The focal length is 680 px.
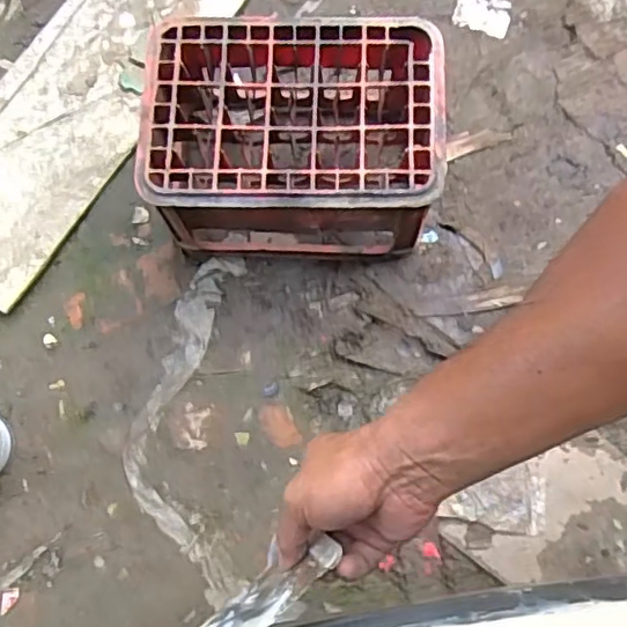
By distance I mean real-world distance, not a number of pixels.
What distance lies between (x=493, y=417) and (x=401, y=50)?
70.1 centimetres

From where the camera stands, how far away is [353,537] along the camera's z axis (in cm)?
46.5

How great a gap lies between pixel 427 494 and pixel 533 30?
1.034 metres

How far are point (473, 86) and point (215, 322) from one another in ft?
1.961

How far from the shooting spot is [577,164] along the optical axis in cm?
112.0

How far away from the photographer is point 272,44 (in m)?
0.920

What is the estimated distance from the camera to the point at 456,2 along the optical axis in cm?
121.4

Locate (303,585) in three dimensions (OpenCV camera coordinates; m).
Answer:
(-0.006, 0.165, 0.421)

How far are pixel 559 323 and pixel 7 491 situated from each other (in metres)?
0.937

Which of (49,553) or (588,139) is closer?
(49,553)

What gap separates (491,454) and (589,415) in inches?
2.28

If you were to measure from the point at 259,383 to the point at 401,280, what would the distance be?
11.07 inches

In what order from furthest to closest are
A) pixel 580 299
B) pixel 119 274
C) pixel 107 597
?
pixel 119 274
pixel 107 597
pixel 580 299

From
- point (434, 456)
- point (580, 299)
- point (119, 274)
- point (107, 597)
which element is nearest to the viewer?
point (580, 299)

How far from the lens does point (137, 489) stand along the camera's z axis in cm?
102.6

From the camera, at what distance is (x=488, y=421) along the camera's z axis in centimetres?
38.3

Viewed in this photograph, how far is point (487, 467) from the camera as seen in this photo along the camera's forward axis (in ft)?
1.309

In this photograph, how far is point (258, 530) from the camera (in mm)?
1002

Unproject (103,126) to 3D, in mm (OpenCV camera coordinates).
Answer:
(-368, -328, 1167)

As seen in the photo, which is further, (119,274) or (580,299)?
(119,274)

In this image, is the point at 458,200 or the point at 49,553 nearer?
the point at 49,553

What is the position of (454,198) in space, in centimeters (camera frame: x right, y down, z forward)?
(23.1, -19.0, 111.3)

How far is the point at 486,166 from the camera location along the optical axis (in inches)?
44.34
